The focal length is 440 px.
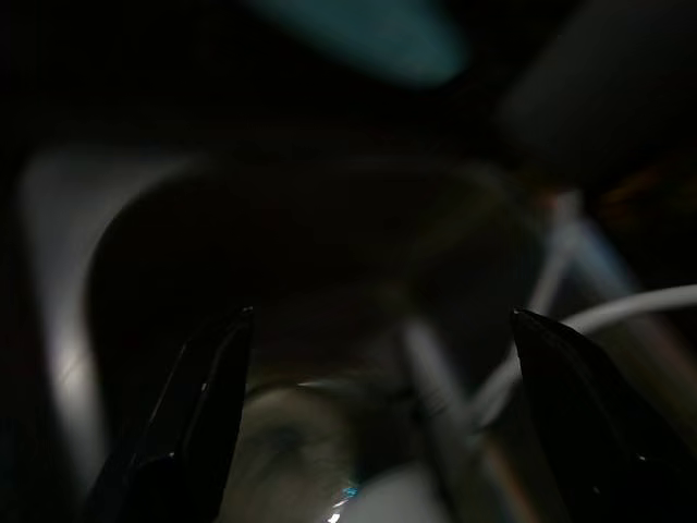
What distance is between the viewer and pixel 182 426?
66 millimetres

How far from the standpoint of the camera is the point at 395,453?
0.392 metres

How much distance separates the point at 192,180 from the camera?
22.5 cm

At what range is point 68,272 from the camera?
165mm

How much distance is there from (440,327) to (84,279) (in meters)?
0.341

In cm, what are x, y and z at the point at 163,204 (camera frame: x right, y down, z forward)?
(-9.1, -2.3, 21.7)

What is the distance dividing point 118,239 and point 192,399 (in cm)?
14.6

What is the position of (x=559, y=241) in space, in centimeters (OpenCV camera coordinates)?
(17.1, -0.8, 35.7)

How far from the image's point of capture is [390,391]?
42.2 cm

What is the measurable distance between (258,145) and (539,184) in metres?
0.243

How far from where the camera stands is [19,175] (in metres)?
0.167

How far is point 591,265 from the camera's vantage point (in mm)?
347

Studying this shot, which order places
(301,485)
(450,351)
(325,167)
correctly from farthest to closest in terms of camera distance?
(450,351), (301,485), (325,167)

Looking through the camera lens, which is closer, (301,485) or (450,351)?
(301,485)

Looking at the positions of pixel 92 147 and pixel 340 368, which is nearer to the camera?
pixel 92 147

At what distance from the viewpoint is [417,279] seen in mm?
428

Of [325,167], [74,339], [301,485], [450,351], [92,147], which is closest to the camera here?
[74,339]

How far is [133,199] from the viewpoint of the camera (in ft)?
0.647

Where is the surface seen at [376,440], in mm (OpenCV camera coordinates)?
(24, 170, 390)

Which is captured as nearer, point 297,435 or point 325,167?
point 325,167

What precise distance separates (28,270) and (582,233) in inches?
14.37

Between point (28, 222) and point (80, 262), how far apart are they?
2.2 cm

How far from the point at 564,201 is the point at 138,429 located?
14.55 inches
